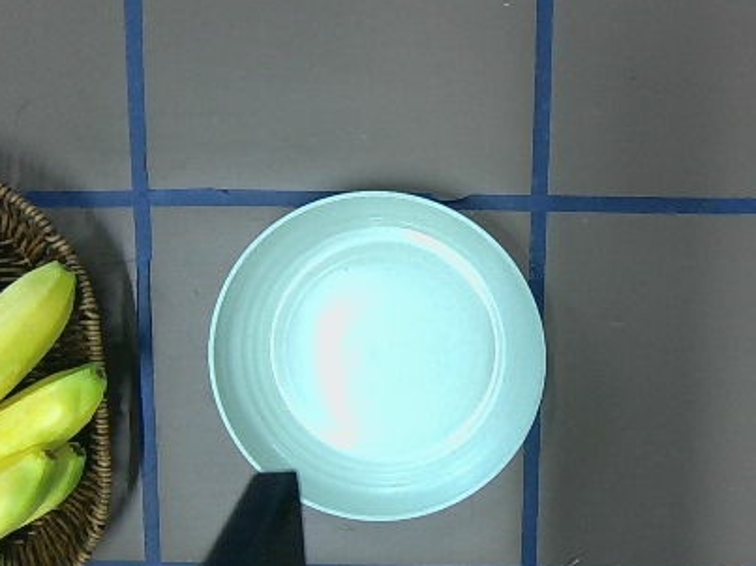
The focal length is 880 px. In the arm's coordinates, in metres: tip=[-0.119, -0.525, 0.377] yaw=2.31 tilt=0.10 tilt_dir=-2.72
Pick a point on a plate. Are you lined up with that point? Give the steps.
Plate: pixel (376, 351)
Spot straight below the gripper: (517, 273)
Gap right in the image ≈ -0.085 m
Gap up in the image ≈ -0.049 m
Image right, in the arm's axes = (cos(yaw), sin(yaw)) = (cos(2.31), sin(2.31)) = (-0.674, 0.739)
Image up, in the arm's axes = (-sin(yaw), cos(yaw)) = (-0.739, -0.674)
Move = gap right × image right + gap up × image up = -0.085 × (-0.674, 0.739) + (-0.049) × (-0.739, -0.674) = (0.094, -0.030) m
Target = tip + move = (-0.119, -0.525) + (0.094, -0.030) = (-0.025, -0.555) m
Distance to move = √(0.094² + (-0.030)²) = 0.099 m
Lined up (within 0.02 m)? 0.099 ≥ 0.02, so no
